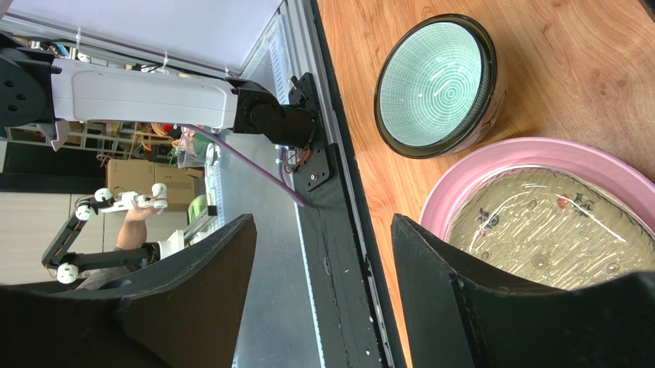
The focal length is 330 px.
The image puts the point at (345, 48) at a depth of 505 millimetres.
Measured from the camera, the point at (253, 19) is 707 millimetres away.
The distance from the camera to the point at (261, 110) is 454 millimetres.
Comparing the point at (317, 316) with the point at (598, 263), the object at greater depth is the point at (317, 316).
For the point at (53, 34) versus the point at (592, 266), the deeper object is the point at (53, 34).
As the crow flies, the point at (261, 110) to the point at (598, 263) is 392 millimetres.
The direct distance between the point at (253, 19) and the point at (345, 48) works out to 310 millimetres.
